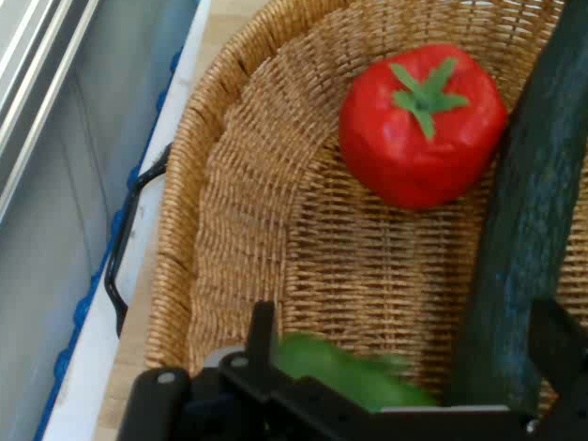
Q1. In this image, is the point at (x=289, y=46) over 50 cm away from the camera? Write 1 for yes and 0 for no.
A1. 0

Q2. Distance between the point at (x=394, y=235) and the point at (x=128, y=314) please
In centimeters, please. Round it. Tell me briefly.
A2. Looks like 15 cm.

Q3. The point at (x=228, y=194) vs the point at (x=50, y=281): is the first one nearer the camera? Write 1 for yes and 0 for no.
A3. 1

